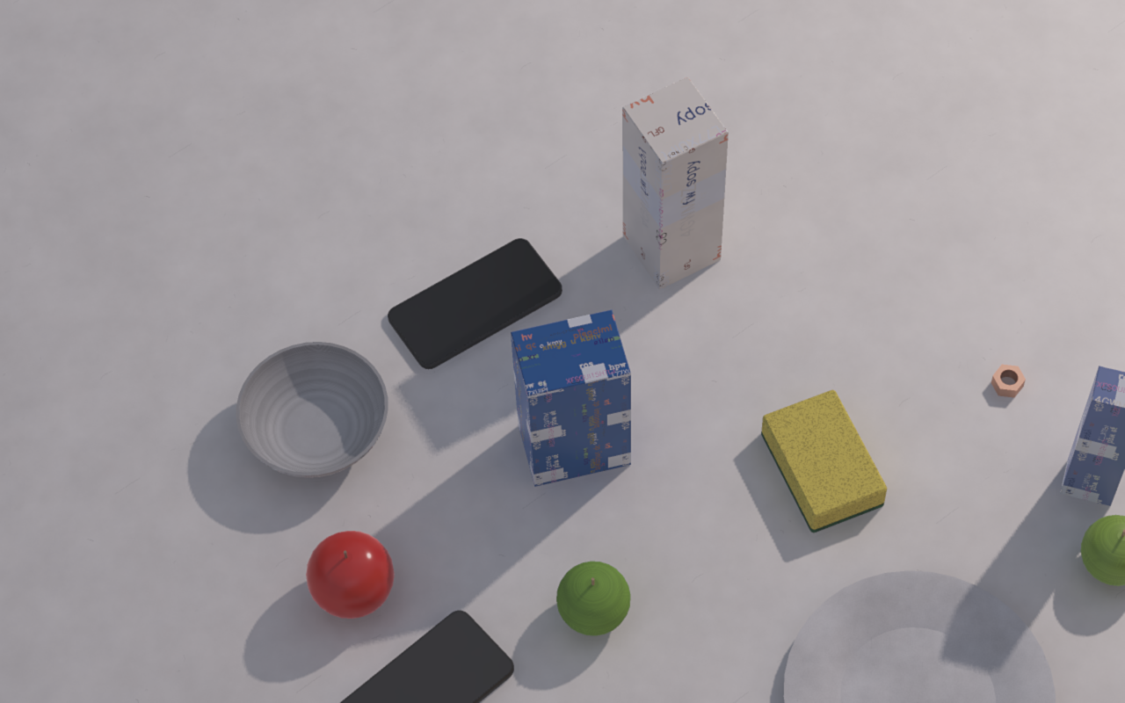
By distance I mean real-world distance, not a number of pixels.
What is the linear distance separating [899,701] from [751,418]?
0.298 metres

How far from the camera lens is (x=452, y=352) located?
2247mm

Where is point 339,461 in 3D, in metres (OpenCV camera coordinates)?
(-0.199, 0.099, 2.191)

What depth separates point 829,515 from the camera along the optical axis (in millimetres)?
2135

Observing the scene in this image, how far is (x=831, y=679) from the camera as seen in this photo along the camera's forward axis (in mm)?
2079

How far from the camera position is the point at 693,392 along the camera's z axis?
223.0 centimetres

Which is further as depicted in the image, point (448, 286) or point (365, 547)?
point (448, 286)

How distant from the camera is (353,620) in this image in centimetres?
212.4

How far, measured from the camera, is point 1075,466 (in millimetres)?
2120

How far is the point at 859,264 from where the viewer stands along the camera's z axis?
2294 mm

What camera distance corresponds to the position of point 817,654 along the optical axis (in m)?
2.086

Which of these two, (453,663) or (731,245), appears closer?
(453,663)

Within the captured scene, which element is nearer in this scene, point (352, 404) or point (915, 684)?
point (915, 684)

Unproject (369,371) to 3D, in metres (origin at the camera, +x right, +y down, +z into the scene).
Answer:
(-0.174, 0.018, 2.207)

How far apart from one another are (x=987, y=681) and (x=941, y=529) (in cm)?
14.8

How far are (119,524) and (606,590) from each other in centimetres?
44.6

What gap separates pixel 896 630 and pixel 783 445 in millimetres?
190
